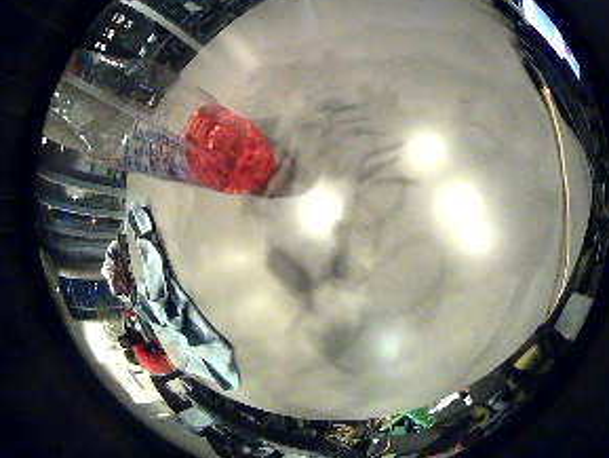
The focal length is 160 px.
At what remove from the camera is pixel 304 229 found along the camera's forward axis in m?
0.14

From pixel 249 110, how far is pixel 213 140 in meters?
0.12

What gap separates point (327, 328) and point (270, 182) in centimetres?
14.2

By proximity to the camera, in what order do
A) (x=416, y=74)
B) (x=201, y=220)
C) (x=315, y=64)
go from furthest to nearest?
(x=201, y=220)
(x=315, y=64)
(x=416, y=74)

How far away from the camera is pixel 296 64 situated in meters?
0.13

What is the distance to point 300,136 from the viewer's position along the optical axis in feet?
0.43

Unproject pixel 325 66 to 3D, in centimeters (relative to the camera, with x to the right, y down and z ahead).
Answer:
(1.9, -17.7, 11.8)

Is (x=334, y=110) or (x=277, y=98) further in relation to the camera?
(x=277, y=98)

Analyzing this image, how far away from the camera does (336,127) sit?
0.390 feet

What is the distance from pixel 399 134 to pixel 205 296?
0.958ft

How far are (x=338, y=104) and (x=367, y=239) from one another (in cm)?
12.4

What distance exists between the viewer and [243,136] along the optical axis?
0.09 metres

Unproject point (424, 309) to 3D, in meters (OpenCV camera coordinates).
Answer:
(0.091, 0.068, 0.100)

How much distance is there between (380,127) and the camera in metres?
0.10

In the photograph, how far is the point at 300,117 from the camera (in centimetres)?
13.2

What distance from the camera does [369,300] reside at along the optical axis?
0.12 m

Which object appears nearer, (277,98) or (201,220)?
(277,98)

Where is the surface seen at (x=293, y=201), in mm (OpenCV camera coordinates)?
(-9, -24, 138)

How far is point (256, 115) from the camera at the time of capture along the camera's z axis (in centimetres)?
15.3

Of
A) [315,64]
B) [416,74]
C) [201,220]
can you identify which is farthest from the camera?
[201,220]

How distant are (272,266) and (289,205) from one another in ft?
0.19

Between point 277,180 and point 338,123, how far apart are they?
77 millimetres
